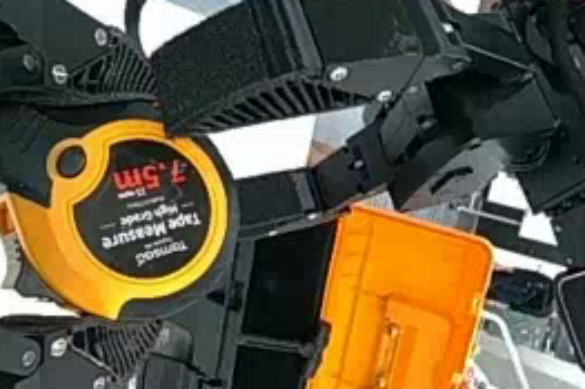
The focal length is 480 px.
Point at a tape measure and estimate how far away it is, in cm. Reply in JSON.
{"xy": [112, 196], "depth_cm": 16.3}
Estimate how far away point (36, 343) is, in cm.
13.6
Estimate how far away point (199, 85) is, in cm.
12.8
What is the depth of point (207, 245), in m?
0.184
